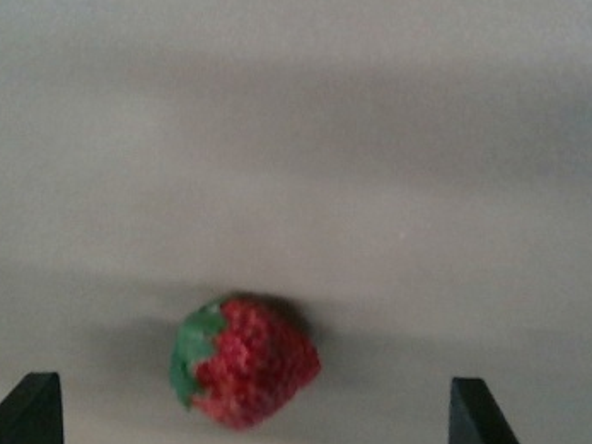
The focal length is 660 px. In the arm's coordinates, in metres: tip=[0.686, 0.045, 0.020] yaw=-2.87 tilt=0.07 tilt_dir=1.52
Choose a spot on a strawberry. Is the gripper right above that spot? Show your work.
Strawberry: pixel (243, 359)
Spot straight below the gripper: (262, 391)
Error right in the image ~ -0.004 m
Error up in the image ~ 0.008 m
Image right, in the arm's axes = (cos(yaw), sin(yaw)) = (cos(-2.87), sin(-2.87)) = (-0.963, -0.268)
Image up, in the arm's axes = (-sin(yaw), cos(yaw)) = (0.268, -0.963)
Move = error right * image right + error up * image up = -0.004 * (-0.963, -0.268) + 0.008 * (0.268, -0.963) = (0.006, -0.007) m
New position = tip + move = (0.686, 0.045) + (0.006, -0.007) = (0.692, 0.038) m
Distance to move = sqrt(0.006**2 + (-0.007)**2) = 0.009 m
Lined up (within 0.02 m)? 0.009 < 0.02, so yes
